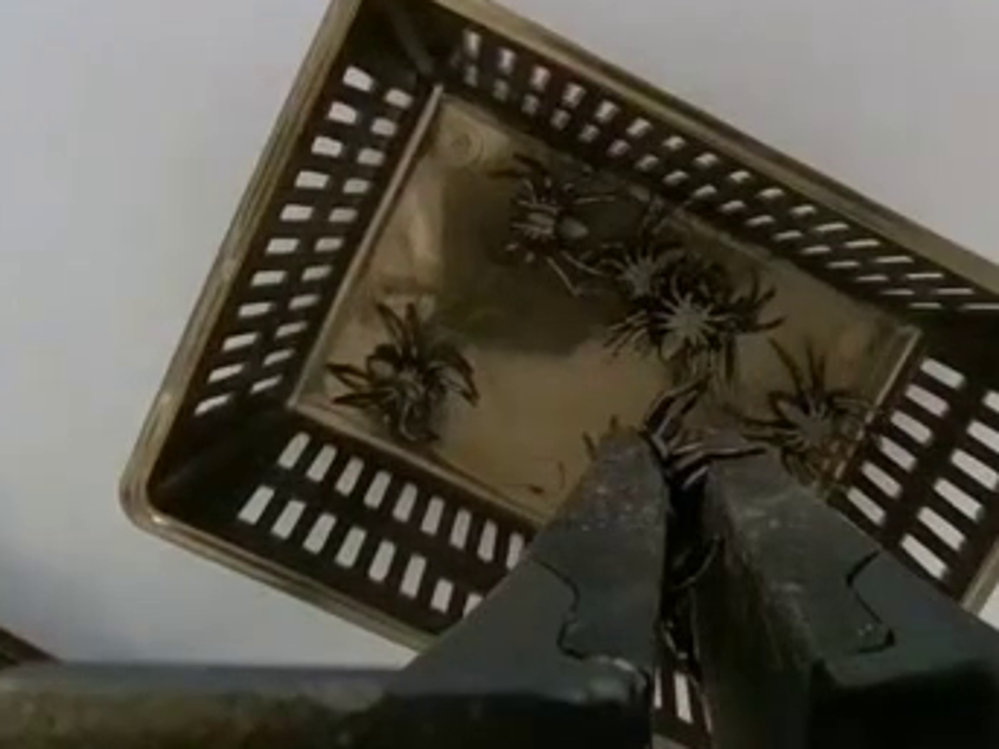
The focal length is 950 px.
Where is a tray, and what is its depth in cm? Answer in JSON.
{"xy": [522, 249], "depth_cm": 21.7}
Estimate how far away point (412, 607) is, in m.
0.184
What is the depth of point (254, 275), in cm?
17.4
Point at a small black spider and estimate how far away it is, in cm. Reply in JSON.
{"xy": [406, 380], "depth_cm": 22.2}
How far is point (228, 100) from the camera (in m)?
0.212
